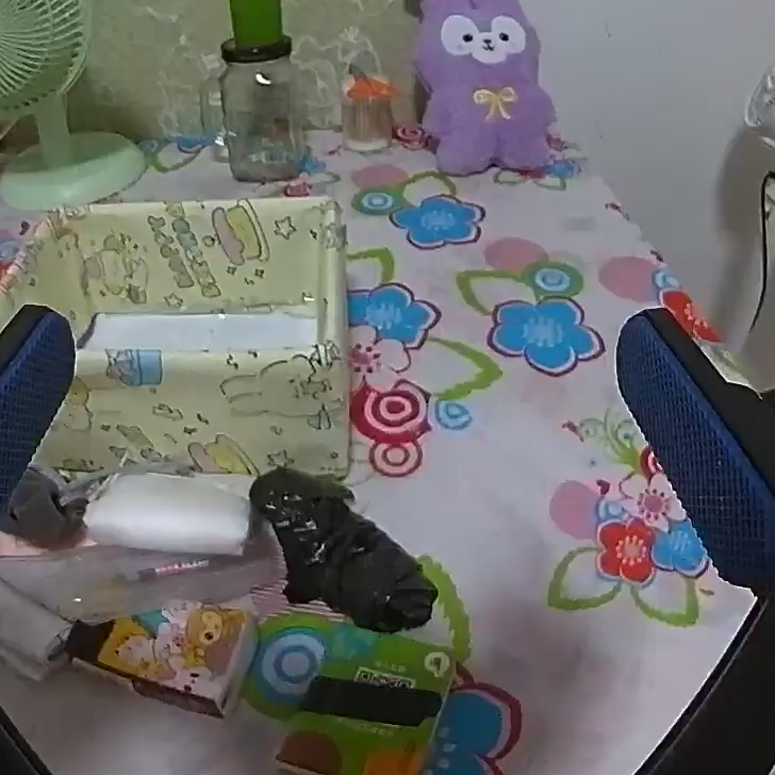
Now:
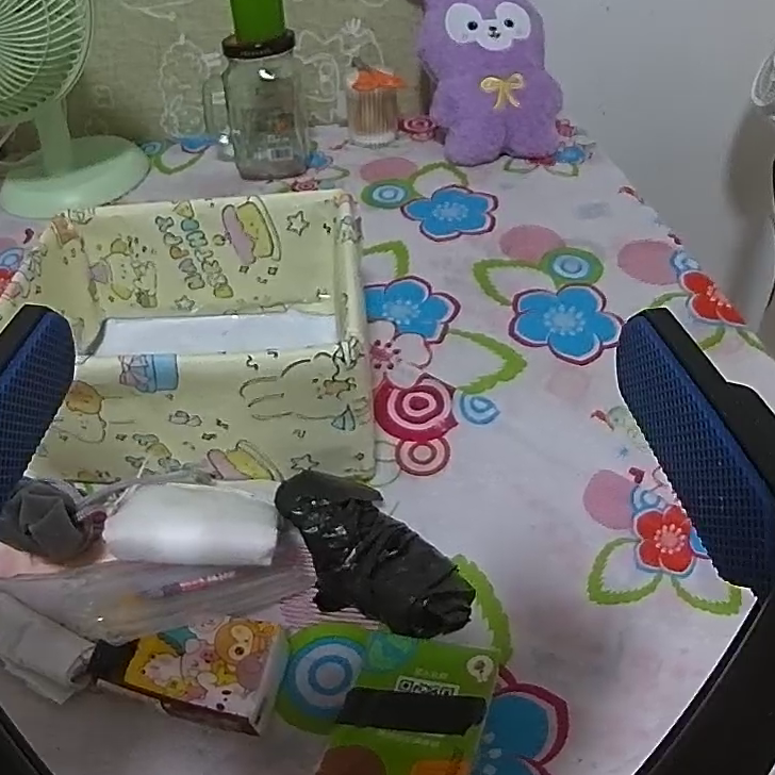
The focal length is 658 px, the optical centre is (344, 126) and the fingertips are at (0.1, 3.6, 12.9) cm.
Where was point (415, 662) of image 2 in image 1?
[376, 655]
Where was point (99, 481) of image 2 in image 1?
[83, 469]
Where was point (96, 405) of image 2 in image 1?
[83, 396]
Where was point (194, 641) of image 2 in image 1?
[166, 625]
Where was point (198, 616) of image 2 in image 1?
[172, 601]
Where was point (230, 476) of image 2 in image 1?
[209, 469]
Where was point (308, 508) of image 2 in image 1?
[281, 503]
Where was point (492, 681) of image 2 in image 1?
[448, 677]
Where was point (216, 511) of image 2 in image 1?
[193, 502]
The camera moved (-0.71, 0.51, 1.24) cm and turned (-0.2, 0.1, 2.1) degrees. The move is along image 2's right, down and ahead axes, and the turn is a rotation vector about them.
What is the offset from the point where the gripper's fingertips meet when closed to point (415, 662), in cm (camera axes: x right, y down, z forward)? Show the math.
Match in image 1: (376, 655)
Lens distortion: too large to triangulate
Estimated depth ≈ 18.7 cm
Right of the camera ≈ 2.7 cm
Down from the camera ≈ 20.5 cm
Offset = (right, down, depth) - fingertips = (2.7, 20.5, 18.7) - (0.1, 3.6, 12.9) = (2.6, 16.9, 5.8) cm
Between the fingers? no
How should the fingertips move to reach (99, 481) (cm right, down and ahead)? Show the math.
Match in image 1: (83, 469)
Lens distortion: too large to triangulate
Estimated depth ≈ 29.8 cm
Right of the camera ≈ -13.2 cm
Down from the camera ≈ 19.1 cm
Offset = (right, down, depth) - fingertips = (-13.2, 19.1, 29.8) - (0.1, 3.6, 12.9) = (-13.3, 15.5, 16.9) cm
Between the fingers? no
